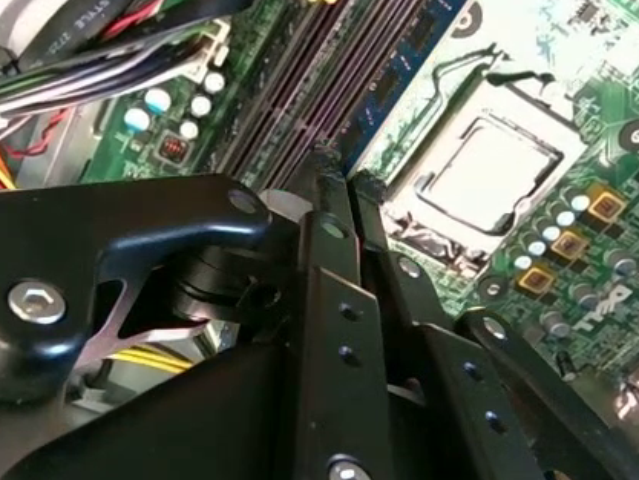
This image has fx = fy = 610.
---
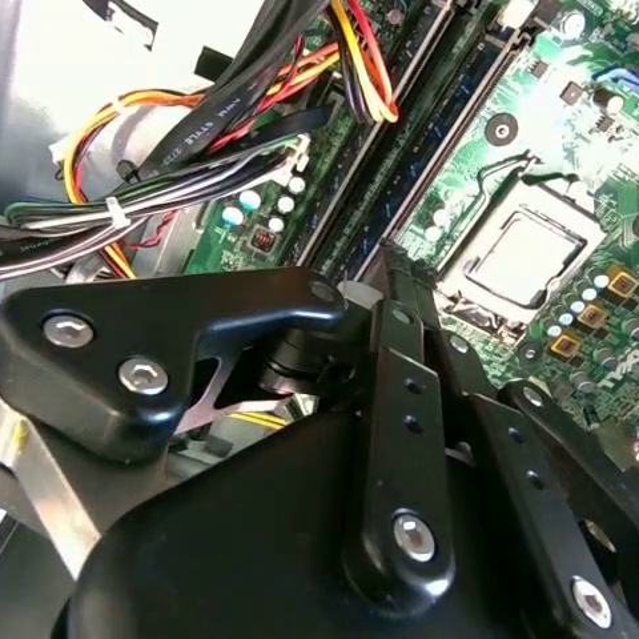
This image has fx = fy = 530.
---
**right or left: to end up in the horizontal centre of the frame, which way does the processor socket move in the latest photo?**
Left

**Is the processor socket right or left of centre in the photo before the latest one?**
Right

